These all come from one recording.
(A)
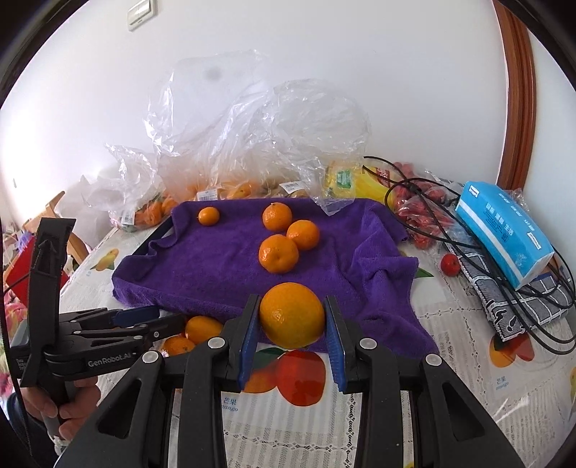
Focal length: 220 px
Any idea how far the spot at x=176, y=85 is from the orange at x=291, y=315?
33.0 cm
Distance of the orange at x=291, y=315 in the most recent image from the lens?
9.9 cm
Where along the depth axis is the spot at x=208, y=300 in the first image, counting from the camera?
23.2 cm
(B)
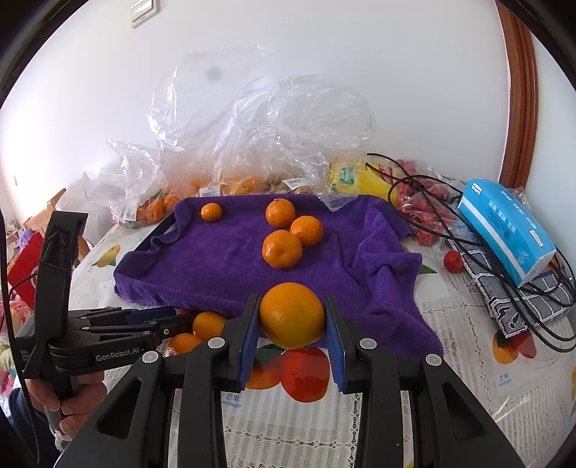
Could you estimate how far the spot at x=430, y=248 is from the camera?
24.9 cm
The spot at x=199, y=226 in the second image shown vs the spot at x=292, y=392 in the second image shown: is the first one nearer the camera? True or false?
False
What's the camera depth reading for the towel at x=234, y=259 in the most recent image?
27.5 cm
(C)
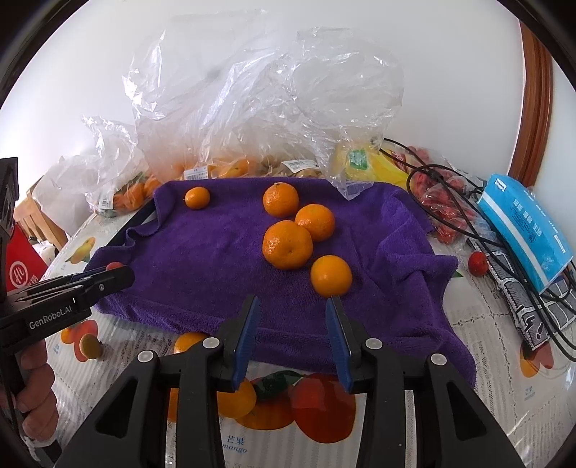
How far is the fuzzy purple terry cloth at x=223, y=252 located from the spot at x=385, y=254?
15.9 cm
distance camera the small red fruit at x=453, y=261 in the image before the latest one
21.1 cm
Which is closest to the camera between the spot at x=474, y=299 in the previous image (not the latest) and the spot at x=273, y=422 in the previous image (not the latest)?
The spot at x=273, y=422 in the previous image (not the latest)
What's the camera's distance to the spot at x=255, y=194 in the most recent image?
28.6 cm
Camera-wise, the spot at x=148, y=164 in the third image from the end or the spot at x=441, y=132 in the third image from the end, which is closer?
The spot at x=148, y=164 in the third image from the end
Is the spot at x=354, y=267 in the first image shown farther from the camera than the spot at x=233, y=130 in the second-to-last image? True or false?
False
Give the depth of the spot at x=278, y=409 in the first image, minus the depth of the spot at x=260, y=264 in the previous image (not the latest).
-12.4 cm
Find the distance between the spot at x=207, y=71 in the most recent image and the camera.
17.2 cm
